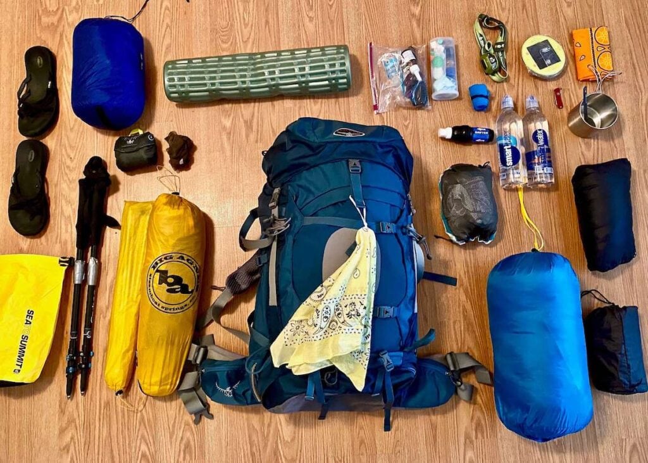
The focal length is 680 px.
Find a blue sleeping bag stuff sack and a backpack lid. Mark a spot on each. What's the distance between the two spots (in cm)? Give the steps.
Blue sleeping bag stuff sack: pixel (538, 346), depth ≈ 162.6 cm
Backpack lid: pixel (328, 134), depth ≈ 166.7 cm
Difference in the image plane ≈ 71.4 cm
Depth difference = 166.7 − 162.6 = 4.1 cm
Straight-line distance = √(difference in the image plane² + depth difference²) = √(71.4² + 4.1²) = 71.5 cm
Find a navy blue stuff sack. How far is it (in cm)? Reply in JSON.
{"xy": [107, 73], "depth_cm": 181.0}
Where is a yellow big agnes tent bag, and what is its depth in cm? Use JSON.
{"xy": [156, 294], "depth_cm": 171.3}
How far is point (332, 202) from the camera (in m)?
1.621
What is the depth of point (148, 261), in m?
1.734
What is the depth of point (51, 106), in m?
1.947
